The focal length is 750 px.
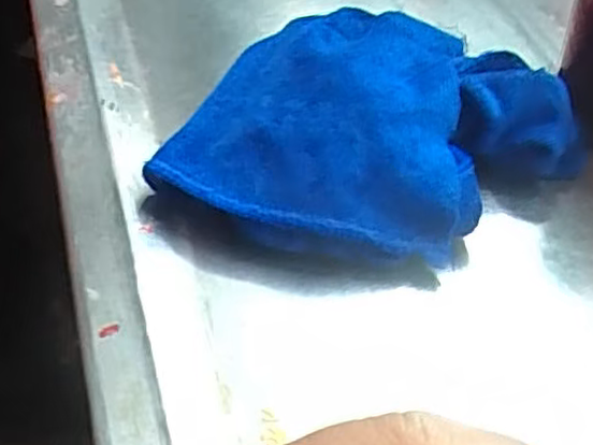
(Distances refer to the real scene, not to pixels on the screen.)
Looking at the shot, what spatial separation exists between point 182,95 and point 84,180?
65 mm

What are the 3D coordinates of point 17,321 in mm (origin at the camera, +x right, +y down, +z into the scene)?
(-266, 95, 737)

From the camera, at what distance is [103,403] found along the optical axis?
10.31 inches

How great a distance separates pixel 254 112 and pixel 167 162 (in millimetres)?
40

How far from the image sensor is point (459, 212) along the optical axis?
269mm

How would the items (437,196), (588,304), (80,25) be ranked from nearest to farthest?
(437,196) → (80,25) → (588,304)

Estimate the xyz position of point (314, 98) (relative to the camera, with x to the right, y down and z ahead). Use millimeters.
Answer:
(7, -48, 288)

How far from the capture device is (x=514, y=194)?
1.017 feet

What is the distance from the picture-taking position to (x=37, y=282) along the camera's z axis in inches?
29.15

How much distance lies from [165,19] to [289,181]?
147mm

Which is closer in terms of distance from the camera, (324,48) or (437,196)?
(437,196)

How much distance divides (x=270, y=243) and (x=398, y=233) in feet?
0.16

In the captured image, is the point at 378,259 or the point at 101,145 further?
the point at 101,145

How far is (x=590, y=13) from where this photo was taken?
0.30 meters

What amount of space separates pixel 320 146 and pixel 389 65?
0.04m

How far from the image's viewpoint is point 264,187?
11.16 inches

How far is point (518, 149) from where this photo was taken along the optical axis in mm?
291

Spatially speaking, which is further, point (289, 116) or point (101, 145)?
point (101, 145)

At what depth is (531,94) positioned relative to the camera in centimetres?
28.4

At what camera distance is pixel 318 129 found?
0.28 metres

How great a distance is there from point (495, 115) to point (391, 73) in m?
0.04

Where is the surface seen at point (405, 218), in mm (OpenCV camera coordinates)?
(40, -1, 271)

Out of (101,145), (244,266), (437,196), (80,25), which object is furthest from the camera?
(80,25)
